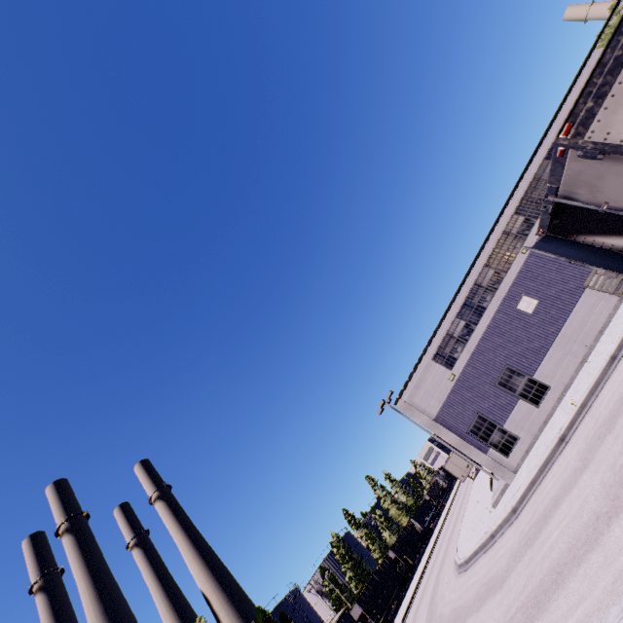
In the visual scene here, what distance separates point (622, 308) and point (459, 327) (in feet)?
26.5

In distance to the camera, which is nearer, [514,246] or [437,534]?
[514,246]

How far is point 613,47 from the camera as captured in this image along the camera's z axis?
2.97 m

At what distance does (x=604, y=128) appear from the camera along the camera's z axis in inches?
114

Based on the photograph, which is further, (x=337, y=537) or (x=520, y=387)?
(x=337, y=537)

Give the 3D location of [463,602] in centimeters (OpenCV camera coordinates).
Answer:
(741, 1413, 1515)

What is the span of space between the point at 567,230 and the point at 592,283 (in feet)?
58.0

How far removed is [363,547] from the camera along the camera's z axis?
69.4m

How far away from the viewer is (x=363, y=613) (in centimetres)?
3697

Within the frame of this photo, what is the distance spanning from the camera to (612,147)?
9.31 ft

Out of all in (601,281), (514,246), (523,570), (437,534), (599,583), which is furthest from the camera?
(437,534)

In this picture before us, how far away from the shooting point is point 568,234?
16.7 ft

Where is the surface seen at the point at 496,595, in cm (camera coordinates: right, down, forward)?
(687, 1052, 1155)

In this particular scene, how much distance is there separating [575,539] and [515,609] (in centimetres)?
323

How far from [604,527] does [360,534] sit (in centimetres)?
8593

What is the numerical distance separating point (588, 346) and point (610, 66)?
65.6ft

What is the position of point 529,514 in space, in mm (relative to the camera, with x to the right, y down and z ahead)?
(9227, 8608, 13211)

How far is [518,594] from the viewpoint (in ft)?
32.4

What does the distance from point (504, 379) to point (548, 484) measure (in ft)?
24.6

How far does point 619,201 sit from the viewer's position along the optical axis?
3.54 metres

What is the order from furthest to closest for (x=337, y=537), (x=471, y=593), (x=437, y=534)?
(x=337, y=537) > (x=437, y=534) > (x=471, y=593)

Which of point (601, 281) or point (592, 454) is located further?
point (601, 281)

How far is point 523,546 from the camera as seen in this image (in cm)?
1178
